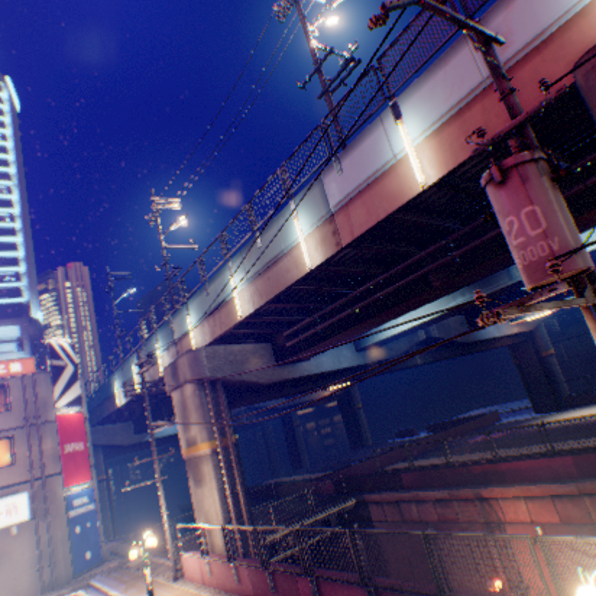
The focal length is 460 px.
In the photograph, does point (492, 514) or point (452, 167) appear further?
point (492, 514)

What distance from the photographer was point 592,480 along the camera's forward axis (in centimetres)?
1608

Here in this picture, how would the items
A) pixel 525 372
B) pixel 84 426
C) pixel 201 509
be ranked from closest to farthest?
pixel 201 509 < pixel 84 426 < pixel 525 372

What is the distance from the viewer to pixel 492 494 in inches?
760

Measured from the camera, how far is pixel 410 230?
14217 mm

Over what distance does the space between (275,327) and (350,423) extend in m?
40.6

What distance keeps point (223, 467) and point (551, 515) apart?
13295 mm

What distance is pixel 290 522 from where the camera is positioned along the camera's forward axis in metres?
24.0

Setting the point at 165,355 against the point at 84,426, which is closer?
the point at 165,355

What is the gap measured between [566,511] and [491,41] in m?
17.1

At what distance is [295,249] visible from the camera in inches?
617

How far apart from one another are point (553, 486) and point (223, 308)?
14732 mm

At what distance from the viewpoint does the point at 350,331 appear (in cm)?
1977

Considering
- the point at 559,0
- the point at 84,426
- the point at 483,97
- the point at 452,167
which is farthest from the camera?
the point at 84,426

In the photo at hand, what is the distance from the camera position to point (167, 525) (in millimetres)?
20318

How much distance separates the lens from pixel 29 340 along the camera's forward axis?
54.4 metres

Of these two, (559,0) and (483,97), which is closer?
(559,0)

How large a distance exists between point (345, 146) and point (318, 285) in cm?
527

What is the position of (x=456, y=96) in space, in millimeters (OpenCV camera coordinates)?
(3618, -4596, 10252)

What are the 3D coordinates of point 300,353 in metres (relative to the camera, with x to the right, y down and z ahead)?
(0.17, 2.59, 22.04)

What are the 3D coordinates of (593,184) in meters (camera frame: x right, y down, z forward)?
(7.22, -2.78, 10.92)

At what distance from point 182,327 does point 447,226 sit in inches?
591

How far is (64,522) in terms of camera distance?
26.9m
